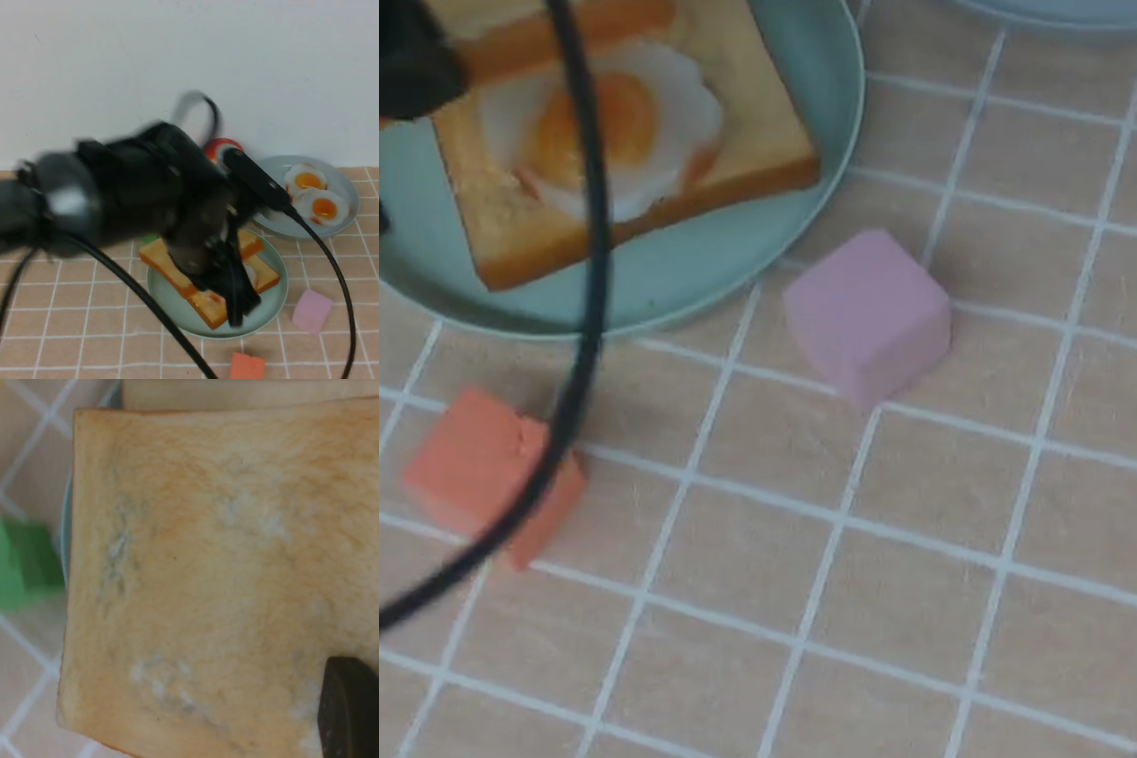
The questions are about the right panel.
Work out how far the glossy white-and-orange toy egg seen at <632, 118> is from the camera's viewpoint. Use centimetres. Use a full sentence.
The distance from the camera to the glossy white-and-orange toy egg seen at <632, 118> is 51.7 centimetres.

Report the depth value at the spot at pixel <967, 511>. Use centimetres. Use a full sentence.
The z-distance from the camera to the spot at pixel <967, 511> is 48.2 centimetres.

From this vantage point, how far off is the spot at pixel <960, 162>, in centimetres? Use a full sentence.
From the viewpoint of this photo, the spot at pixel <960, 162> is 54.0 centimetres away.

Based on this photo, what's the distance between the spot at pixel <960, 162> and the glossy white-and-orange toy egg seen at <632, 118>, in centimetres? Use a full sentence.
The direct distance between the spot at pixel <960, 162> and the glossy white-and-orange toy egg seen at <632, 118> works out to 10.9 centimetres.

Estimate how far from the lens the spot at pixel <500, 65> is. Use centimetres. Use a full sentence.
The estimated depth of the spot at pixel <500, 65> from the camera is 52.3 centimetres.

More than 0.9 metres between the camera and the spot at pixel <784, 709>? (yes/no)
No.

